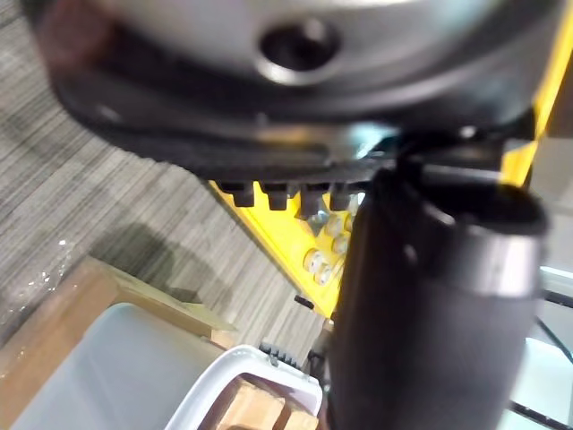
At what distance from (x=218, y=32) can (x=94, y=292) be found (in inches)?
26.31

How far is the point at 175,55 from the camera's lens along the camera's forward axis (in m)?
0.039

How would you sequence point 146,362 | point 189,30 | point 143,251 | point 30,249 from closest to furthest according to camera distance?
point 189,30, point 146,362, point 30,249, point 143,251

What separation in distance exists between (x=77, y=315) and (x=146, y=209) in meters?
0.302

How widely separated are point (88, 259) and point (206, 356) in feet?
1.519

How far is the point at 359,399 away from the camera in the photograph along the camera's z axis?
0.055 metres

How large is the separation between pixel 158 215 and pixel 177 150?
2.624ft

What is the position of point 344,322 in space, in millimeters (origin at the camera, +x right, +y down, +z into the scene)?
(10, 20, 58)

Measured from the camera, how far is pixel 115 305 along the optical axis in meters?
0.501

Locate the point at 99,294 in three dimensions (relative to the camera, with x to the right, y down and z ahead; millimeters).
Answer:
(-400, 128, 533)

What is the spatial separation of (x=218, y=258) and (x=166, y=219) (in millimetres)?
264

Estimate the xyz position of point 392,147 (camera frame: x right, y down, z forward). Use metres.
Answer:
(0.017, -0.015, 0.050)

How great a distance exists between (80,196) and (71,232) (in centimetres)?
8.4

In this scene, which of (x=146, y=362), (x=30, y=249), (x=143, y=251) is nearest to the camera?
(x=146, y=362)

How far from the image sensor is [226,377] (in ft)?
1.116

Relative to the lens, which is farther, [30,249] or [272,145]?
[30,249]

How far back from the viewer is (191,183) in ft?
2.673

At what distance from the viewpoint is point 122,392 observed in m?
0.371

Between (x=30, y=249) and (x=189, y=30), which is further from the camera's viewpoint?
(x=30, y=249)

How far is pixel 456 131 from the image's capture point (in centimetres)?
4.6

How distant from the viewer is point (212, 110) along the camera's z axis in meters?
0.044

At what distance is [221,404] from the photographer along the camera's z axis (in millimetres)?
341
